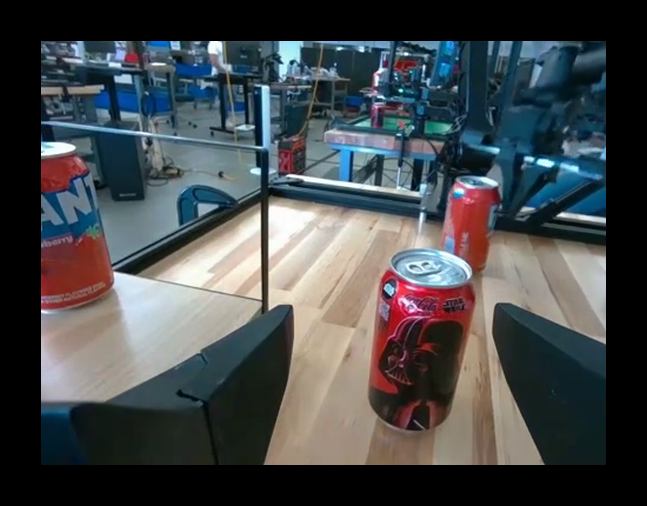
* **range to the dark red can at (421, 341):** 23.2 cm
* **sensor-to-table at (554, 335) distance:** 7.7 cm
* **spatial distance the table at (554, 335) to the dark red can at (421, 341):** 15.9 cm
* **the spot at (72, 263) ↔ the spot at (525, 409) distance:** 32.9 cm
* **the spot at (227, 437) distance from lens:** 6.7 cm
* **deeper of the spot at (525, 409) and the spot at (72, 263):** the spot at (72, 263)
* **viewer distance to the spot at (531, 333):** 8.2 cm
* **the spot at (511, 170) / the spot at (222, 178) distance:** 359.8 cm
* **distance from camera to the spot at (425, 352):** 23.5 cm
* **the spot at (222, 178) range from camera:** 379.0 cm
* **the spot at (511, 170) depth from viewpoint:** 44.9 cm
